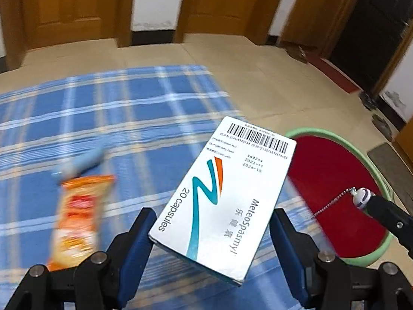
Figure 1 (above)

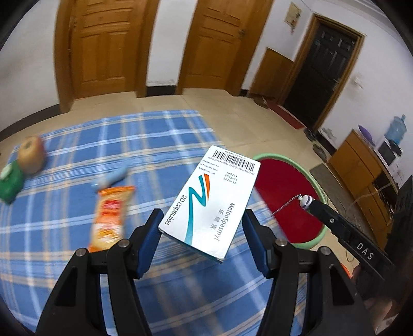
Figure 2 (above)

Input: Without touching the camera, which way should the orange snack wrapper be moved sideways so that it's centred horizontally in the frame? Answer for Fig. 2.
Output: Right.
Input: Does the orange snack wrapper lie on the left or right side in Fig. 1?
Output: Left.
